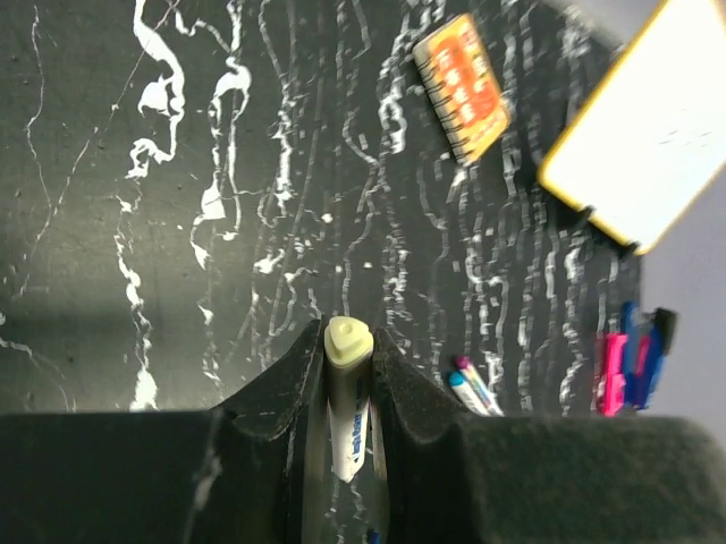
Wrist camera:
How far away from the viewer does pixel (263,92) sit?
27.0 cm
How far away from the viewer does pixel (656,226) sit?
56.7 cm
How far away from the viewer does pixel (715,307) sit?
64.4 cm
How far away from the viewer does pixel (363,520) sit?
33.3 cm
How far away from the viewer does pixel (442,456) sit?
4.0 cm
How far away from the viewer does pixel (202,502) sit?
3.5 cm
